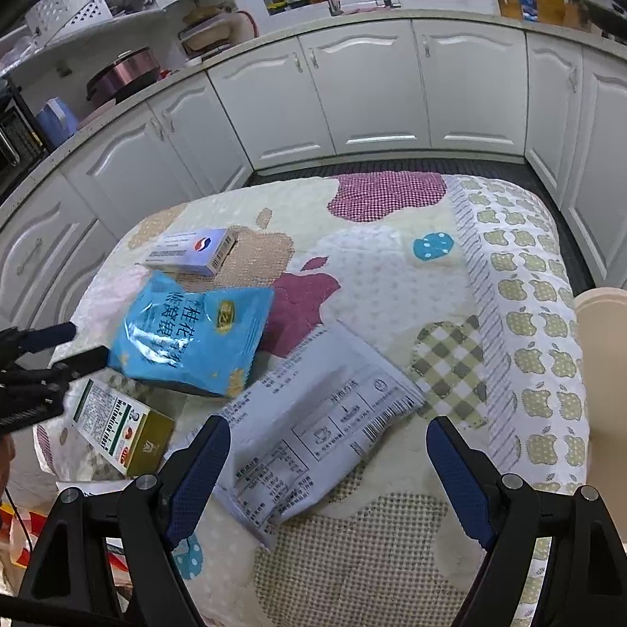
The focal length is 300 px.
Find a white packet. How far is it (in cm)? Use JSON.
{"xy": [303, 423], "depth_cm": 14.3}
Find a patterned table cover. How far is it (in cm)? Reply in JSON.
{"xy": [445, 273], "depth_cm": 19.0}
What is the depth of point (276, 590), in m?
0.12
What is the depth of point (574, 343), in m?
0.14
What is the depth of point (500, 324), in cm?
16.1
